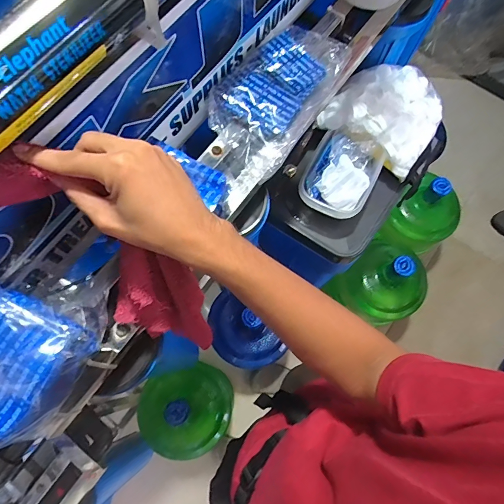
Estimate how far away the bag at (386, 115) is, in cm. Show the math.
Edge pixels: (346, 82), (433, 138)
Physical size ≈ 19.5 cm
Size in the image = sqrt((433 - 346)^2 + (138 - 82)^2) = 103 px
Focal length ≈ 370 px
Depth = focal length * physical size / size in the image = 370 * 19.5 / 103 = 70.0 cm
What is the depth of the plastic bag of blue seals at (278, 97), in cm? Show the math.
Edge pixels: (321, 35), (230, 148)
Physical size ≈ 18.8 cm
Size in the image = sqrt((321 - 230)^2 + (148 - 35)^2) = 145 px
Depth = focal length * physical size / size in the image = 370 * 18.8 / 145 = 48.0 cm
